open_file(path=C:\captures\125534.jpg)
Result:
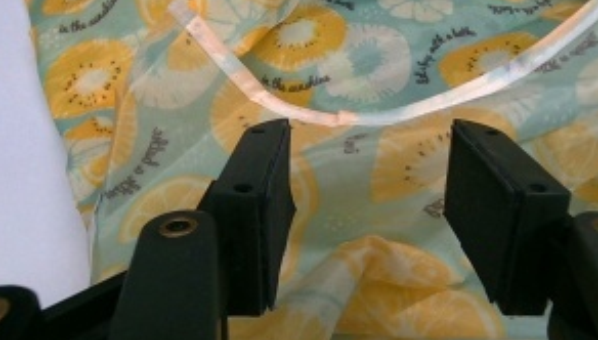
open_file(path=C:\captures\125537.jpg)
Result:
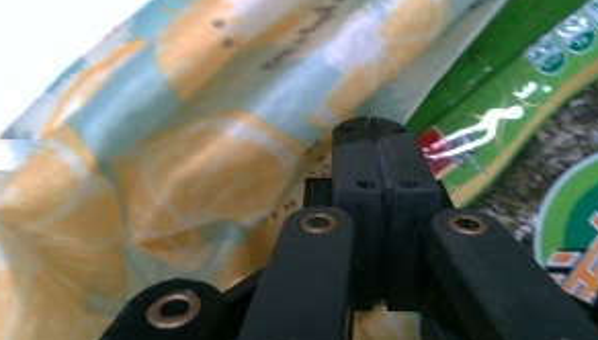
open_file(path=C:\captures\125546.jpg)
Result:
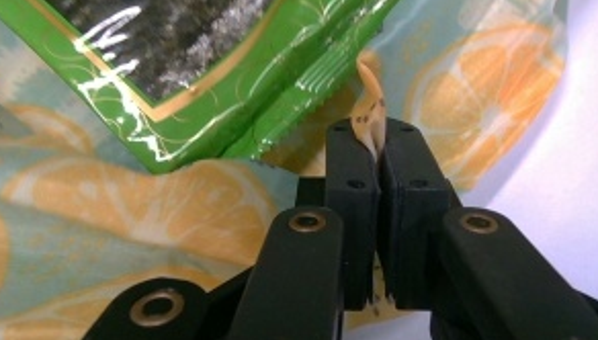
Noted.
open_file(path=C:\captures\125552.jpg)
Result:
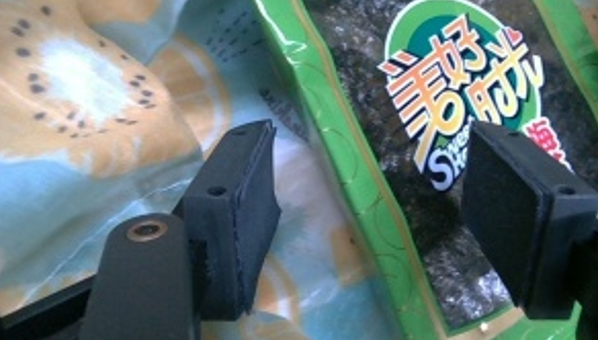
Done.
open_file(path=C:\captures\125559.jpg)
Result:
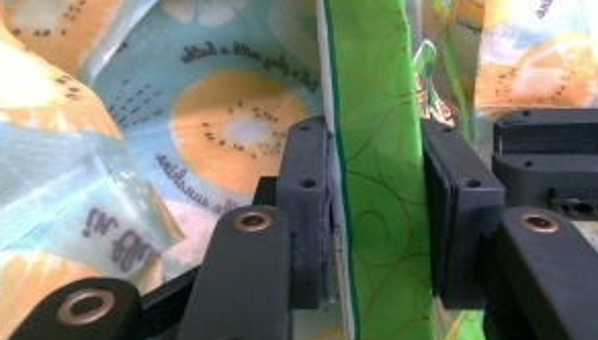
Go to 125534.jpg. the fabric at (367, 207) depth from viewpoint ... 142mm
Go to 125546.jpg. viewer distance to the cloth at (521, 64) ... 107mm
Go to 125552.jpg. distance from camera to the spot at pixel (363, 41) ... 111mm
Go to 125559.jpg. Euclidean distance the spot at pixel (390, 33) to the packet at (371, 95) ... 13mm
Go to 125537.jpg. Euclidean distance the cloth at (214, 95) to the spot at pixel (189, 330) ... 63mm
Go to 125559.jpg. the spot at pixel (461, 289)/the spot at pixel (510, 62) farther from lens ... The spot at pixel (510, 62)
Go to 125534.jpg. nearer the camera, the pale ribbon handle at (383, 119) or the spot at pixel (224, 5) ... The pale ribbon handle at (383, 119)
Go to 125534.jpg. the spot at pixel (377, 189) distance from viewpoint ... 139mm
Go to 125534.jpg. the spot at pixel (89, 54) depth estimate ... 223mm
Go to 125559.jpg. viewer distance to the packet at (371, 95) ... 91mm
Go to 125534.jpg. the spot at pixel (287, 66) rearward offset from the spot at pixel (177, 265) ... 129mm
